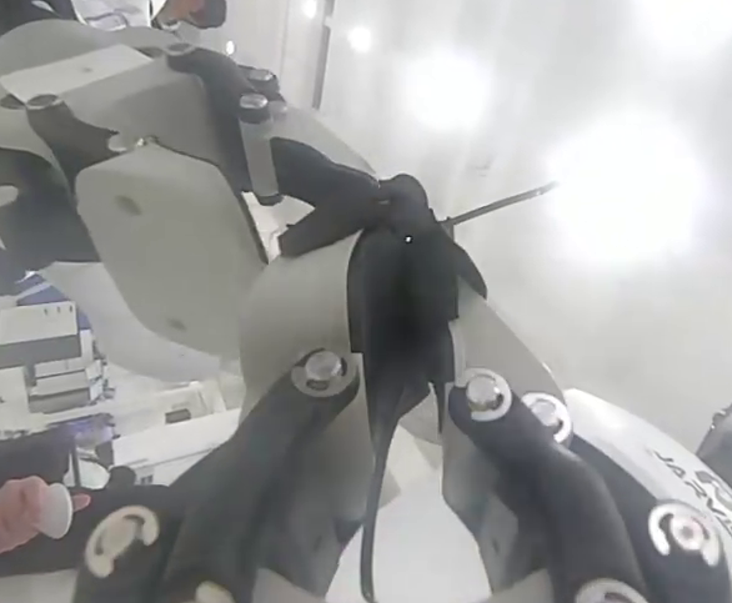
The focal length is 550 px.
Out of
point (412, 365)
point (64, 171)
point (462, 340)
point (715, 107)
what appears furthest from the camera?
point (715, 107)

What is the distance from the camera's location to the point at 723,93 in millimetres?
3320

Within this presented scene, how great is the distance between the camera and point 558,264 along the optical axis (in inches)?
175.41

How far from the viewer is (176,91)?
0.168m

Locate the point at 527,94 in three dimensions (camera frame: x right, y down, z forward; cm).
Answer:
(135.2, -172.5, 431.6)

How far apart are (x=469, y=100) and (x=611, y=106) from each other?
129.4 cm

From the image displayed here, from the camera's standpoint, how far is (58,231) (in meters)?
0.157

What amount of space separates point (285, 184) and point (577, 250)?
4526 millimetres

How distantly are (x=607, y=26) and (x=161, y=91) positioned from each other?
14.764 feet

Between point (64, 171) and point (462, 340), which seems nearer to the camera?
point (462, 340)

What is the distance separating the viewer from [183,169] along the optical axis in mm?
136

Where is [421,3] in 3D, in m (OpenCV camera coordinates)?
(0.530, -2.745, 4.803)

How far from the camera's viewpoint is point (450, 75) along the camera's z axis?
4.804 metres

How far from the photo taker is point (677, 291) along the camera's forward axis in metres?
3.827

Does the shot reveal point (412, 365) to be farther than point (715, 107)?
No

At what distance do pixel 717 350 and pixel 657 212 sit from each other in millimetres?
1045

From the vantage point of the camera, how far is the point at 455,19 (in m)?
4.612
